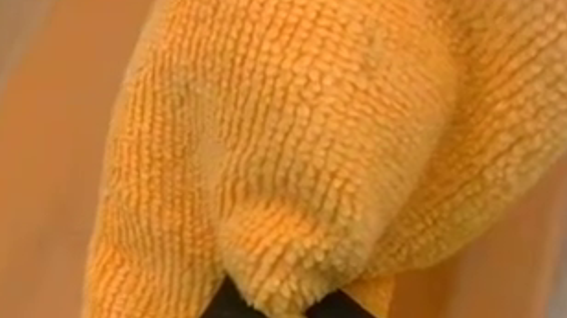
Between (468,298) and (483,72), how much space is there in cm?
7.6

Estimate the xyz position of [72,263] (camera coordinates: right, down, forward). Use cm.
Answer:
(-6.5, 3.2, 17.5)

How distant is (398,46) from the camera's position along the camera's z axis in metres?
0.094

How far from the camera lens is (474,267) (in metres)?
0.161

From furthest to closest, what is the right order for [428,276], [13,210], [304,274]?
[13,210], [428,276], [304,274]

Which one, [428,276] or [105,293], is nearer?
[105,293]

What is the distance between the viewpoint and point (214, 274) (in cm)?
9.8

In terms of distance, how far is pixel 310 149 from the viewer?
0.088m

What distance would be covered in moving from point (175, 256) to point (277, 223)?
0.064 feet

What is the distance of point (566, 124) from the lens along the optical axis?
106 millimetres

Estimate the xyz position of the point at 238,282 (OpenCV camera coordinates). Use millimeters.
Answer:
(-7, 19, 90)

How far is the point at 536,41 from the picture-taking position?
0.100m

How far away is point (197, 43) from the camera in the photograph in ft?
0.311

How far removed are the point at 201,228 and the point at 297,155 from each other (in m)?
0.022

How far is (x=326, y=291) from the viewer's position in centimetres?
9.2

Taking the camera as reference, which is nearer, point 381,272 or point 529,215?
point 381,272

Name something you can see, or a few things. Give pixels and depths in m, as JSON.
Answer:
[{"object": "orange towel", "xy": [291, 260], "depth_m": 0.088}]

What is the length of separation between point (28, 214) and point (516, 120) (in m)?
0.149
